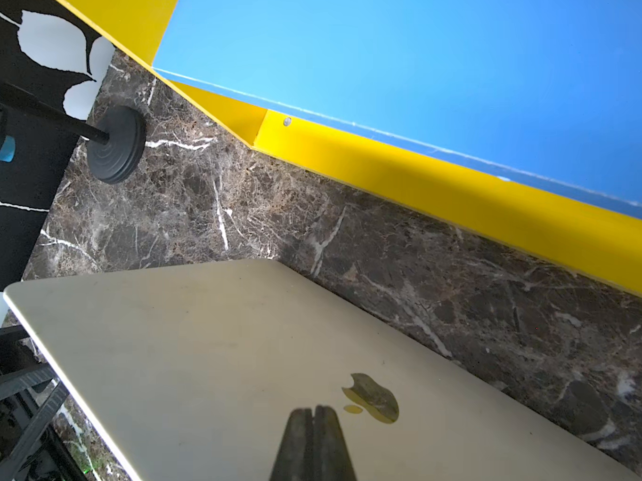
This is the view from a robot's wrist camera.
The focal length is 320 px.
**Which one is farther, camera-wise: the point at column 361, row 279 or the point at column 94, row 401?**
point at column 361, row 279

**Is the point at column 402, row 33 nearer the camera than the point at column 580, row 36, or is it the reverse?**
point at column 580, row 36

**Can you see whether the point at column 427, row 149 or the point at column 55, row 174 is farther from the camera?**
point at column 55, row 174

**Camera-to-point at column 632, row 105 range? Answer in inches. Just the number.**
4.8

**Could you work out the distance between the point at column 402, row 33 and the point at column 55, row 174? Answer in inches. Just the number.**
23.7

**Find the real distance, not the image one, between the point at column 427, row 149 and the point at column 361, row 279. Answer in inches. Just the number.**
6.4

